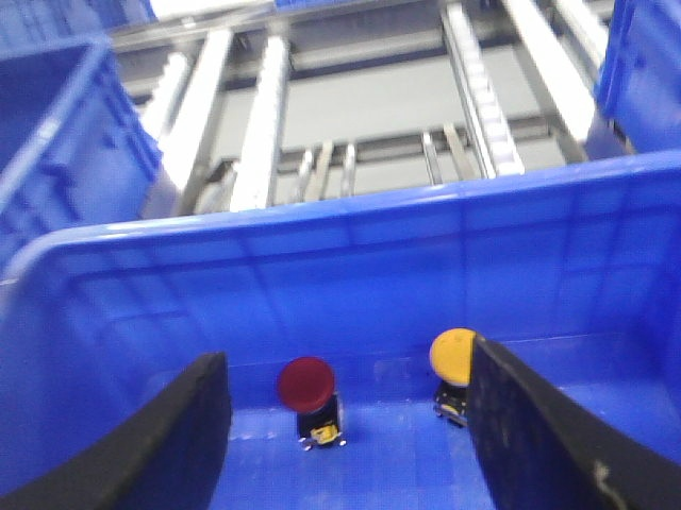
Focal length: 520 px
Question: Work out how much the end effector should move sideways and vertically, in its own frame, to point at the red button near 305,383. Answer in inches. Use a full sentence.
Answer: To center the red button near 305,383 on the tool axis, the gripper moves 1.0 inches to the left and 5.2 inches down.

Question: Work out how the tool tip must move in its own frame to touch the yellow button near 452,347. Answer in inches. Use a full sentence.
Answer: Using the gripper's own axes, the move from the fingertips to the yellow button near 452,347 is 2.7 inches to the right, 4.3 inches down and 7.6 inches forward.

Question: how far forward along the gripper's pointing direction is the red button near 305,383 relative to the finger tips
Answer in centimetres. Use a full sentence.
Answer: For the fingertips to be even with the red button near 305,383, the arm must advance 18.7 centimetres.

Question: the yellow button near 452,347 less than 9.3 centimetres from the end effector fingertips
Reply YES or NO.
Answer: NO

